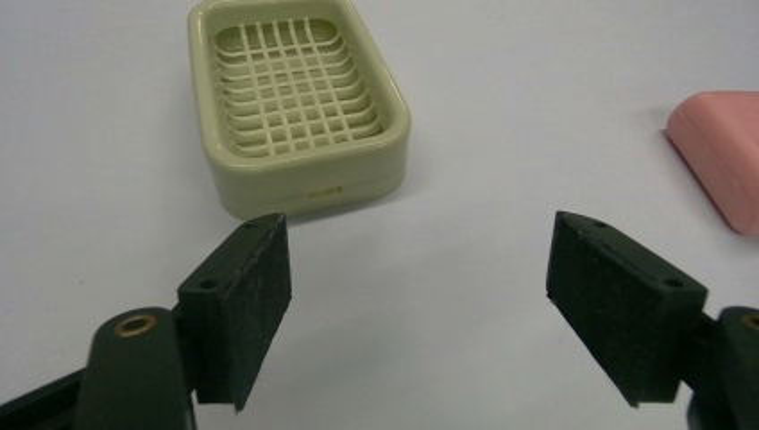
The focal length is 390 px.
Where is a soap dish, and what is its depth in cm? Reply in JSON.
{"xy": [299, 99], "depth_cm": 18.9}
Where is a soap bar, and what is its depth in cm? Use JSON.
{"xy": [722, 156], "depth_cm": 18.6}
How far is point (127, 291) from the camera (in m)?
0.147
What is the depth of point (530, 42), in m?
0.258
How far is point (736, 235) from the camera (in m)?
0.185
